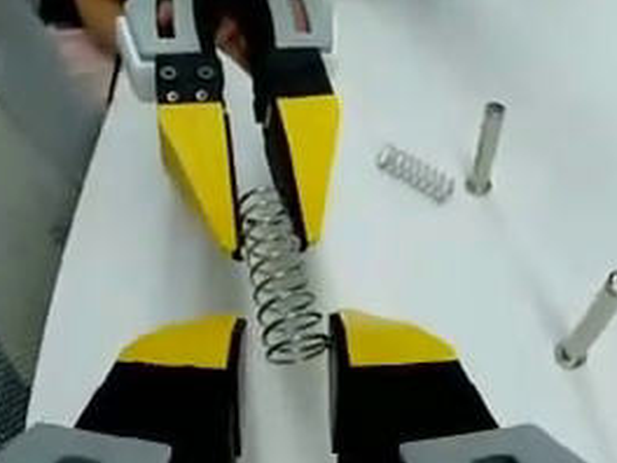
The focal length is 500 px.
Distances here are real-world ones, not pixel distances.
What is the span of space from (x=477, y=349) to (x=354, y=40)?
32.4 centimetres

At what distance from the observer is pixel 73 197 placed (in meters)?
0.322

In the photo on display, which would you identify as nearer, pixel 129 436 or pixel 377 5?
pixel 129 436

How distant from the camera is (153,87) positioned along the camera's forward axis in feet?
0.511

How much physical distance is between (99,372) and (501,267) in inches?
8.06

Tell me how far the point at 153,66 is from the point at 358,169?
18.0 cm

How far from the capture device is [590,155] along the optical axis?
1.005 feet

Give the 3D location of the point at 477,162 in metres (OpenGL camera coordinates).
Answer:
(0.099, 0.037, -0.278)

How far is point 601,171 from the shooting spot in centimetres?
29.4

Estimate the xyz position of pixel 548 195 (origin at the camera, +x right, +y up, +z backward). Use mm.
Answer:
(148, 15, -283)

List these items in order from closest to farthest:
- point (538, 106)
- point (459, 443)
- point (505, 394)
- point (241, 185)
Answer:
1. point (459, 443)
2. point (505, 394)
3. point (241, 185)
4. point (538, 106)

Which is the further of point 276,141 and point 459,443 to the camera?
point 276,141

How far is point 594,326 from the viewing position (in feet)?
0.598

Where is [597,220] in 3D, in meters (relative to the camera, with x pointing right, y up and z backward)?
(0.173, -0.004, -0.265)

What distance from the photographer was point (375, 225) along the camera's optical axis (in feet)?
0.909

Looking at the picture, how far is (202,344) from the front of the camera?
0.327 feet

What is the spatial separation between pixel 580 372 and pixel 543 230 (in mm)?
93

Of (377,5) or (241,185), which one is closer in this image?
(241,185)

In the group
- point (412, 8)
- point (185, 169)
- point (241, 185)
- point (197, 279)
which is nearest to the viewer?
point (185, 169)

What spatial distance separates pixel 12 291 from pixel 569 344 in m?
0.285

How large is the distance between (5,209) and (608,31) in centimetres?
58.1

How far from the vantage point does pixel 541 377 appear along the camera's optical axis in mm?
204

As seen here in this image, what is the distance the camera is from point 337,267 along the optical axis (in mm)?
258
